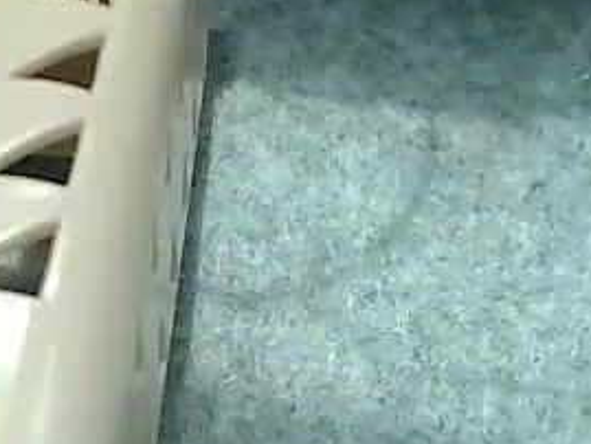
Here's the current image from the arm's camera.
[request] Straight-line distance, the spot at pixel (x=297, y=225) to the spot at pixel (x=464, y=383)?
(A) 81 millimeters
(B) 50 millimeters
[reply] B
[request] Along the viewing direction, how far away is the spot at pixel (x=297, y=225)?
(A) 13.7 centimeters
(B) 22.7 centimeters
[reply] B
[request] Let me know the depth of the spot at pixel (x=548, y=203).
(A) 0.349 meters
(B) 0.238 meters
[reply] B
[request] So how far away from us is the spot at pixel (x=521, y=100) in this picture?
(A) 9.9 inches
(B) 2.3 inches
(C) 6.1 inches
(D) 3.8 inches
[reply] A
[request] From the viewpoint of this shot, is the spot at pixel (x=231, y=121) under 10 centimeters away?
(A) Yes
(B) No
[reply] B
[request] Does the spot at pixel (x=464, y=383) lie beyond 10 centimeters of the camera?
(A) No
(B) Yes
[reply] B
